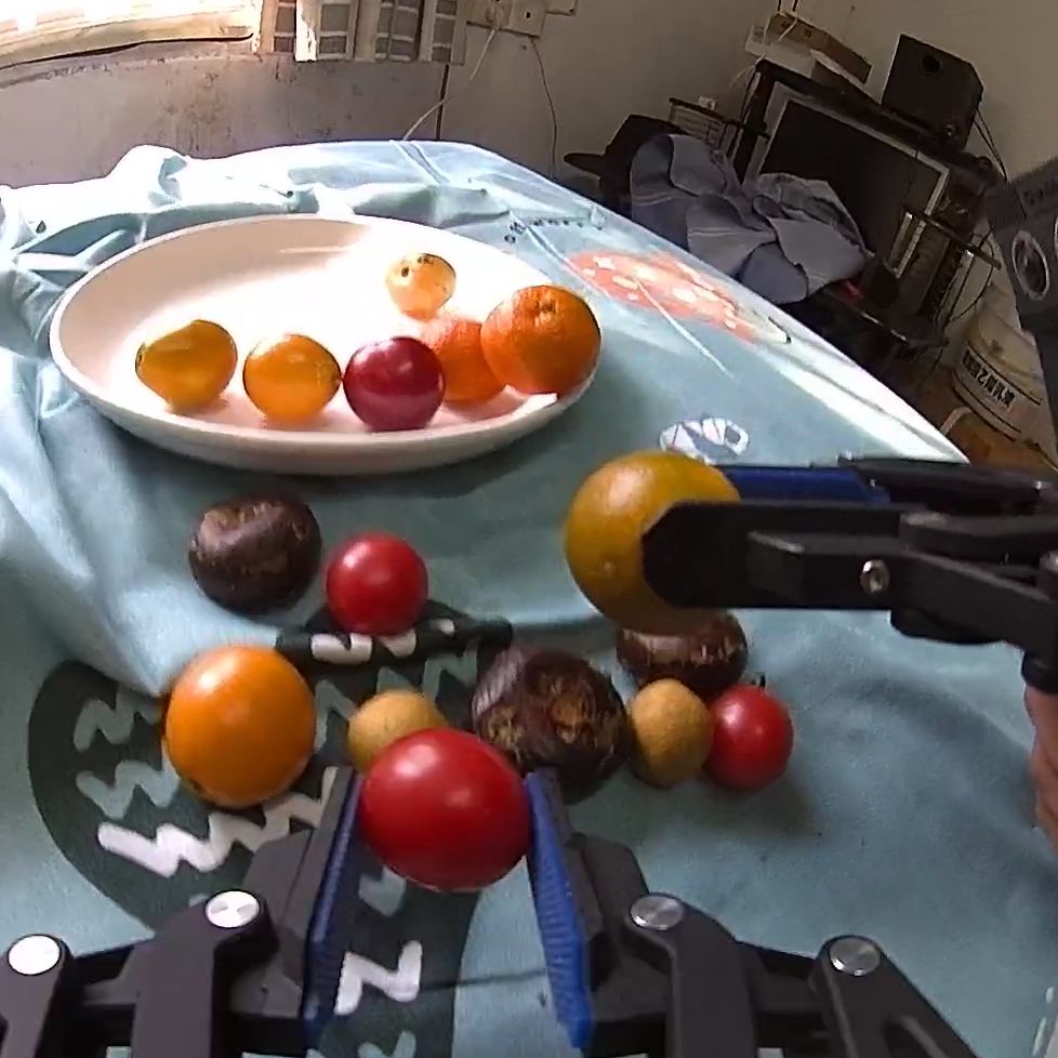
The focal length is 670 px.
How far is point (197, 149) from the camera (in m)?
0.842
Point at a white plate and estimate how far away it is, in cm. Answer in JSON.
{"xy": [94, 346], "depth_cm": 25.5}
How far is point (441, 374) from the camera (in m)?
0.244
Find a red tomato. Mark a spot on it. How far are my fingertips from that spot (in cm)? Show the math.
Where the fingertips would meet: pixel (440, 789), depth ≈ 13.1 cm
Red tomato: pixel (444, 809), depth ≈ 10.7 cm
Forward = object depth − fingertip depth = 10.7 − 13.1 = -2.4 cm
Right of the fingertips ≈ 0.1 cm
Down from the fingertips ≈ -0.3 cm
Total distance = √(forward² + right² + down²) = √((-2.4)² + 0.1² + (-0.3)²) = 2.4 cm
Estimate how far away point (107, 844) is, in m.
0.147
